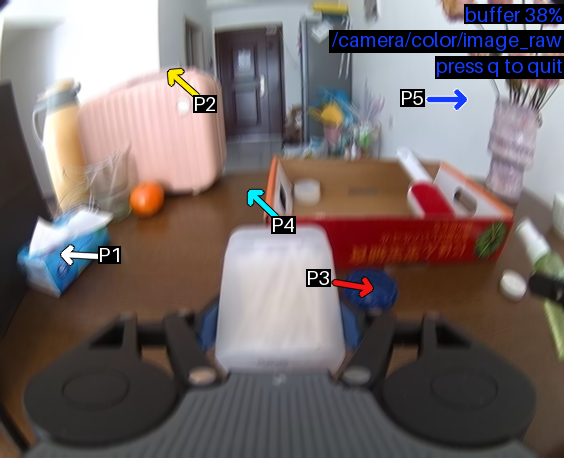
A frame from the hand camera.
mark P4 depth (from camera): 20 inches.
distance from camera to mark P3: 10 inches.
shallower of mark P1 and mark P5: Mark P1.
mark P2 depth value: 17 inches.
